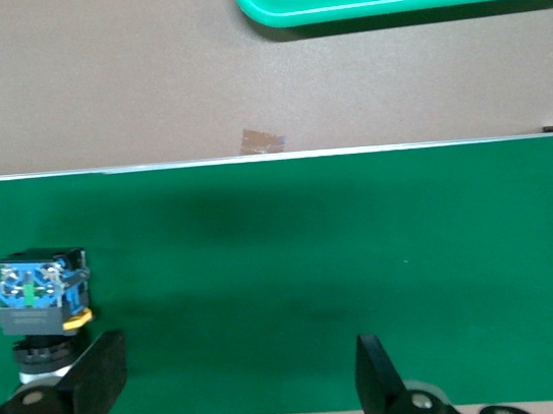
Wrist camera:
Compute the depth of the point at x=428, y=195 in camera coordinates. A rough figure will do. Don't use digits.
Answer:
twenty centimetres
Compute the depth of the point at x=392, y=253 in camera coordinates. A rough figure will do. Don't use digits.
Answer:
twenty-one centimetres
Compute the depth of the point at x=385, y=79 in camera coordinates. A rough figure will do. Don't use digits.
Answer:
twenty-six centimetres
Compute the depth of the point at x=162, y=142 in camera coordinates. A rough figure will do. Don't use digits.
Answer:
twenty-seven centimetres
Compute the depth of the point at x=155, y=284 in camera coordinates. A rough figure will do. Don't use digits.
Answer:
twenty-two centimetres
